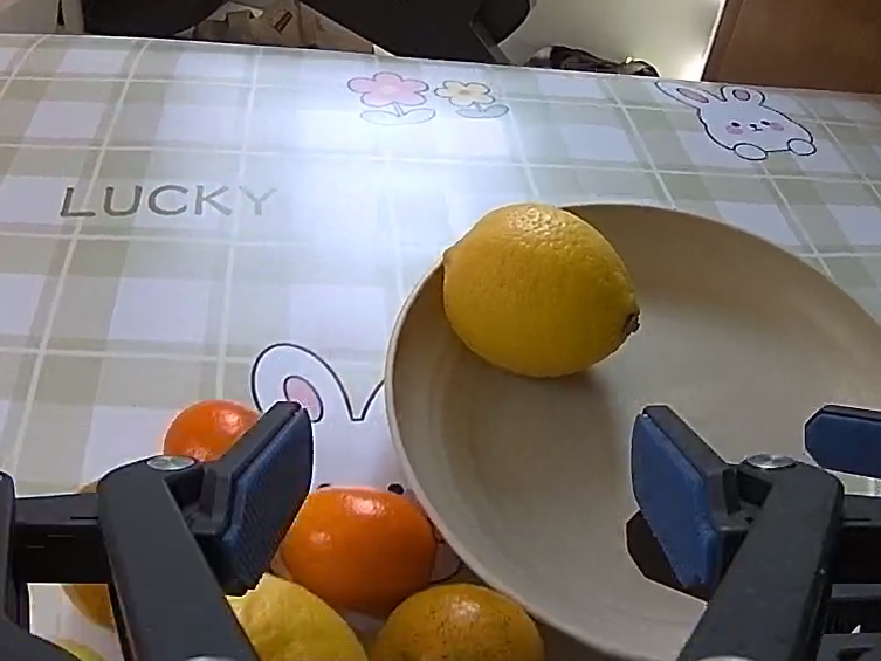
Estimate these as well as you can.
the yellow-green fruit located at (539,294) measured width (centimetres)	5.8
